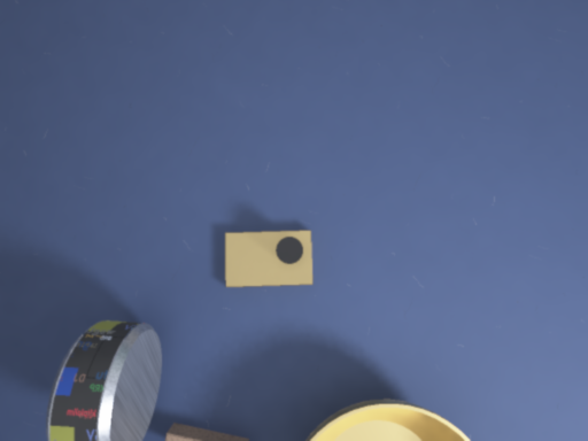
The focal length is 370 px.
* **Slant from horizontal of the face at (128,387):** 90°
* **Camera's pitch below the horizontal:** 84°
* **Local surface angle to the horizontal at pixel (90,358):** 41°
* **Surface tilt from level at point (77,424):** 3°
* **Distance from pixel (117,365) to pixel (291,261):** 12.4cm
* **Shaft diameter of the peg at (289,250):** 2.0cm
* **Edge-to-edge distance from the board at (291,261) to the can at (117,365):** 5.7cm
